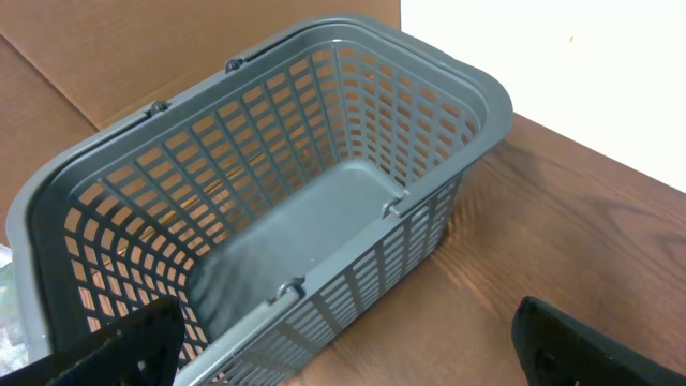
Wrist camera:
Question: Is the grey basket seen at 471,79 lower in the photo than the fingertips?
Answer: No

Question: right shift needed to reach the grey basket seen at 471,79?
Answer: Yes

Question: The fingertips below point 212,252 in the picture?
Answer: Yes

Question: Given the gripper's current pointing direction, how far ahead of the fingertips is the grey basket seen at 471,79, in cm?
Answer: 28.0

